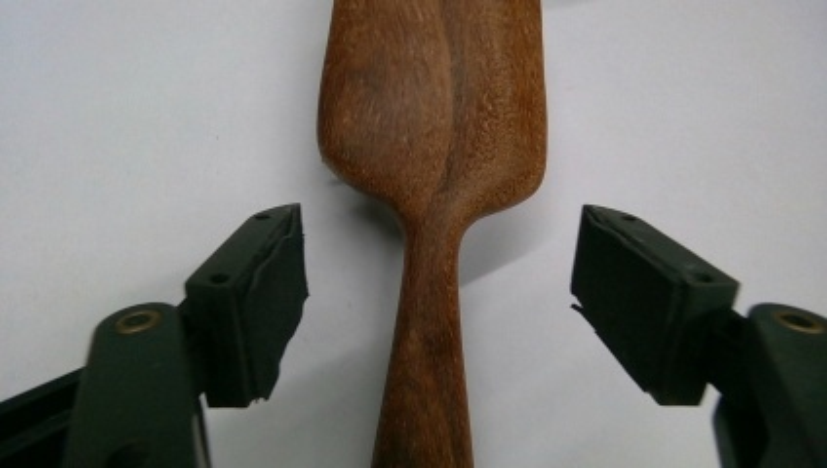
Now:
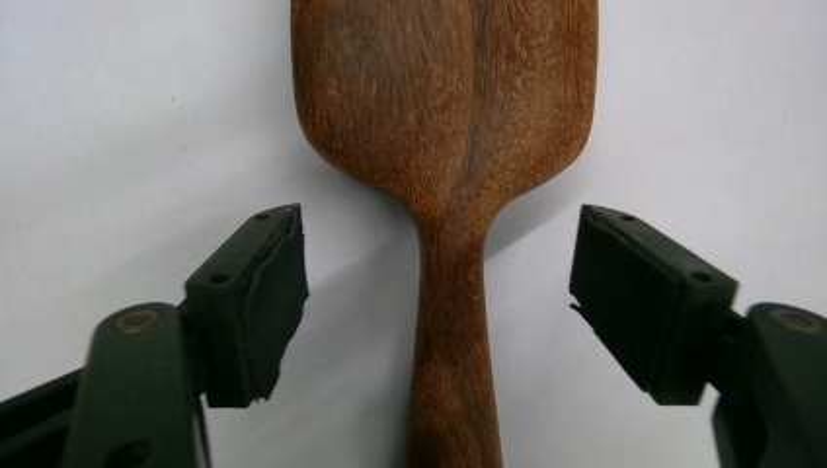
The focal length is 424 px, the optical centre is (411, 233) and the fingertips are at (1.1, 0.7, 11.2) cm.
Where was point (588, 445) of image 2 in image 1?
out of view
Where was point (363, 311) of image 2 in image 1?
[352, 318]
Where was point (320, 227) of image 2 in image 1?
[322, 245]
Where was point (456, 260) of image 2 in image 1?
[434, 251]
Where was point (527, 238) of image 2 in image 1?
[499, 272]
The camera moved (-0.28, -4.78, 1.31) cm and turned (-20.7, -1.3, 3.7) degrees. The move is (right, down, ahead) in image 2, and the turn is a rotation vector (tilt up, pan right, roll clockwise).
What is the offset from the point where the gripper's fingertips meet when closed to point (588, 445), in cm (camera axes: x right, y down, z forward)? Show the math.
Match in image 1: out of view, so can't triangulate
Depth by eye ≈ 13.8 cm
Right of the camera = (x - centre x) · depth / focal length = (588 - 411) · 13.8 / 424 = 5.8 cm
Down from the camera = (y - centre y) · depth / focal length = (445 - 233) · 13.8 / 424 = 6.9 cm
From the fingertips = (right, down, depth) - fingertips = (5.8, 6.9, 13.8) - (1.1, 0.7, 11.2) = (4.7, 6.2, 2.6) cm
Between the fingers? no
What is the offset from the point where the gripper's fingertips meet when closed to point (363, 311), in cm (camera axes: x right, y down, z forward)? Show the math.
Match in image 1: (352, 318)
Lens distortion: small
Corrected for the turn = (352, 318) rotated by (20.7, 1.3, -3.7) degrees = (363, 166)
Disparity in y = 166 - 311 = -145 px
Pixels from centre = 166 - 233 = -67 px
Depth = (focal length · move down - pixels from centre · move ahead) / disparity = (424 · (-4.78) - (-67) · 1.31) / (-145) = (-2026.72 - (-87.77)) / (-145) = -1938.95 / (-145) = 13.4 cm
Right of the camera = (x - centre x) · depth / focal length = (363 - 411) · 13.4 / 424 = -1.5 cm
Down from the camera = (y - centre y) · depth / focal length = (311 - 233) · 13.4 / 424 = 2.5 cm
From the fingertips = (right, down, depth) - fingertips = (-1.5, 2.5, 13.4) - (1.1, 0.7, 11.2) = (-2.6, 1.8, 2.2) cm
Between the fingers? no
